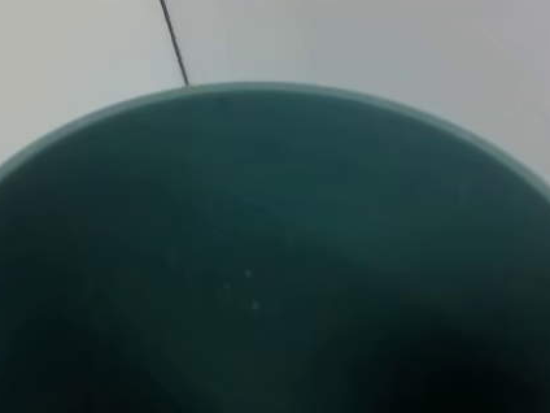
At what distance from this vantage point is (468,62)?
345 millimetres

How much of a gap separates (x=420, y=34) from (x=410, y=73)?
2.3 centimetres

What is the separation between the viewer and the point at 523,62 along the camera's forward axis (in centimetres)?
32.4

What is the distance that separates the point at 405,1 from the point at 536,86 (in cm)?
7.1

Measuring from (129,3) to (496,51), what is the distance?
298mm

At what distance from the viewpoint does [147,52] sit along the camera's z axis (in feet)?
1.875

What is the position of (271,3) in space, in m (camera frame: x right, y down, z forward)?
(-0.002, -0.111, 0.437)

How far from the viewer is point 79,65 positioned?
0.553 m

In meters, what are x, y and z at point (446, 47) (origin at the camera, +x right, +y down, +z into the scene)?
(0.074, -0.068, 0.350)

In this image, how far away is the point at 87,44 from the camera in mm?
548

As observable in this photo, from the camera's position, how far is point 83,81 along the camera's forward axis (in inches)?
22.05

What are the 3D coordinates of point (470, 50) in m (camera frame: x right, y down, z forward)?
(0.082, -0.065, 0.341)

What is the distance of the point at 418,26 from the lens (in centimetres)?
35.7

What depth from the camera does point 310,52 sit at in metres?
0.430

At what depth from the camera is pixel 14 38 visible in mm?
522

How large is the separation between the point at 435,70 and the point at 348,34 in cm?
5.5

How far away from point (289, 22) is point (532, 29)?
0.498 ft
